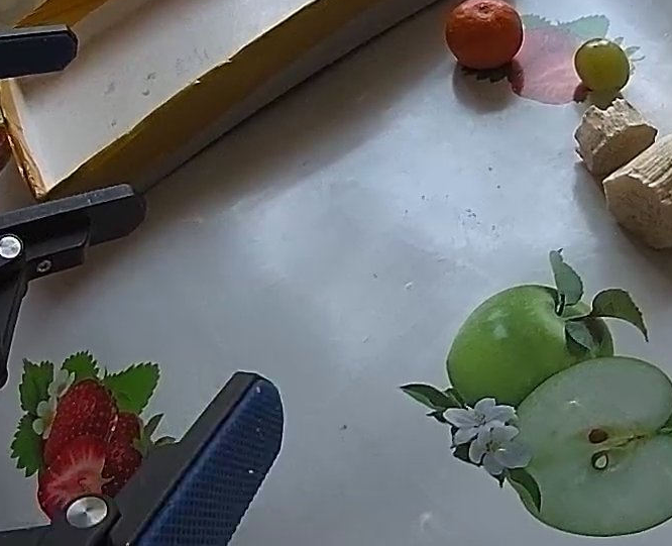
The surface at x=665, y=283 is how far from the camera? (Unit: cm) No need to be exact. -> Maybe 19 cm.
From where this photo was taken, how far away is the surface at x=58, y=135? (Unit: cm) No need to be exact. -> 34 cm, roughly.
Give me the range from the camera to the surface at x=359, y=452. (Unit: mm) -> The camera is 187 mm from the surface at x=359, y=452.
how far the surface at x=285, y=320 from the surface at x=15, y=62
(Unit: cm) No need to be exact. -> Roughly 14 cm in a straight line.
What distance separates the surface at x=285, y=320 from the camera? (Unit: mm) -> Around 225 mm.
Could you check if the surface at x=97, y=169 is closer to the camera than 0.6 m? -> yes
